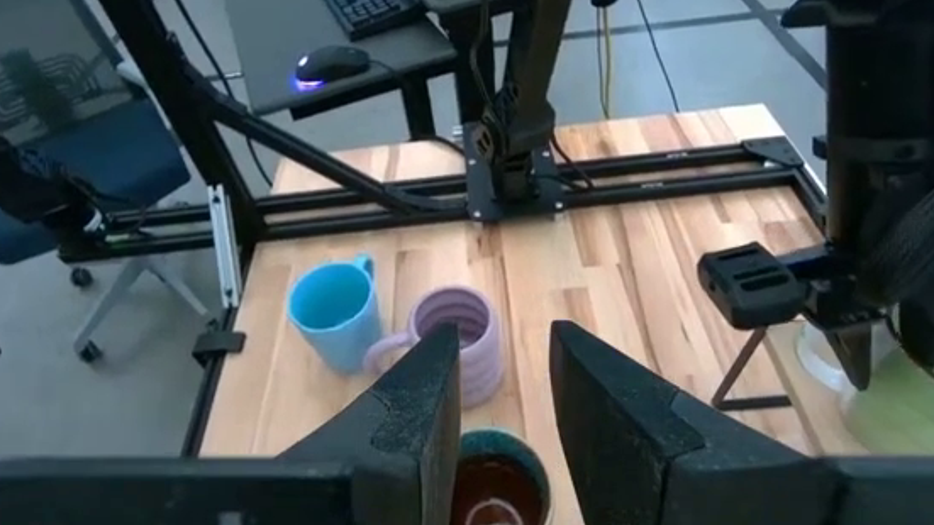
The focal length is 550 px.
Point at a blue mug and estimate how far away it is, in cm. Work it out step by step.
Position in the image: (333, 295)
Endpoints: (327, 264), (341, 371)
Apparent size = sqrt((341 - 327)**2 + (371 - 264)**2) = 108 px
Real size ~ 11.6 cm
Depth = focal length * real size / apparent size = 550 * 11.6 / 108 = 59.1 cm
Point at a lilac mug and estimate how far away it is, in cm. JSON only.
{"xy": [456, 305], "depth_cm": 54.2}
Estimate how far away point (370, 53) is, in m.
0.971
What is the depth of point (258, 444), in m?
0.559
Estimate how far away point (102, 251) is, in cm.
77.5
